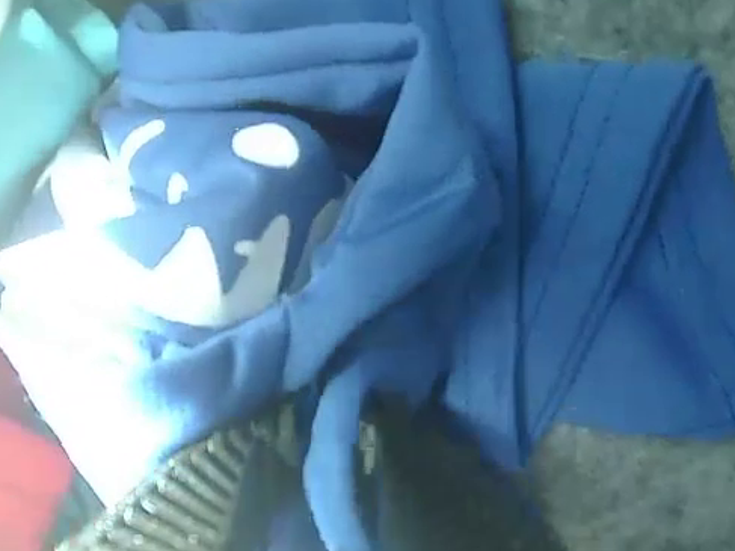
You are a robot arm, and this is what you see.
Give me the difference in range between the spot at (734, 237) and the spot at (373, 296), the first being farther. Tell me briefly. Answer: By about 4.9 cm.
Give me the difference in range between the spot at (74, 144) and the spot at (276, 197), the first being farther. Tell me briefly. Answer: By about 2.3 cm.
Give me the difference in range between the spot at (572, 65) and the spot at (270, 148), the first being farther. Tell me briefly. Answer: By about 3.9 cm.
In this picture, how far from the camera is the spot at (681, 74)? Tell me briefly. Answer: It's roughly 13.6 cm from the lens.
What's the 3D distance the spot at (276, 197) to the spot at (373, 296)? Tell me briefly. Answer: Somewhere around 2.1 cm.
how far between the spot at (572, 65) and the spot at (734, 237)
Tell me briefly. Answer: 5.2 cm or so.
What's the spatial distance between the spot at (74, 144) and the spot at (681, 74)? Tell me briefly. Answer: roughly 11.6 cm
